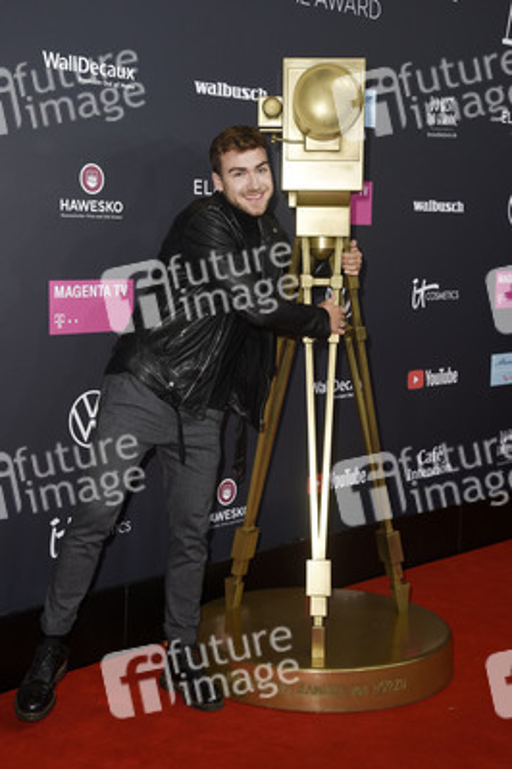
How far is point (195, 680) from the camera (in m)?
3.467
